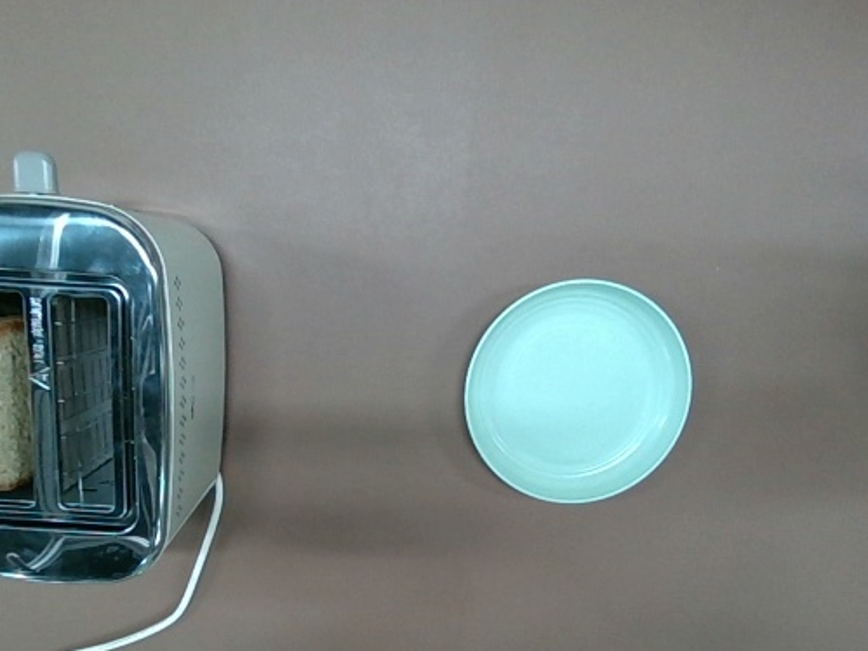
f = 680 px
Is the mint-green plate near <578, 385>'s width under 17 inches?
Yep
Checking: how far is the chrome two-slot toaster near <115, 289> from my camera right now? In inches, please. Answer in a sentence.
It's about 16.0 inches away.
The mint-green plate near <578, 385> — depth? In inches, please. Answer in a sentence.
I'd say 23.8 inches.
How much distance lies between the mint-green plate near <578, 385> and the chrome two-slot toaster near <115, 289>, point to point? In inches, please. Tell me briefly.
Around 15.5 inches, point to point.
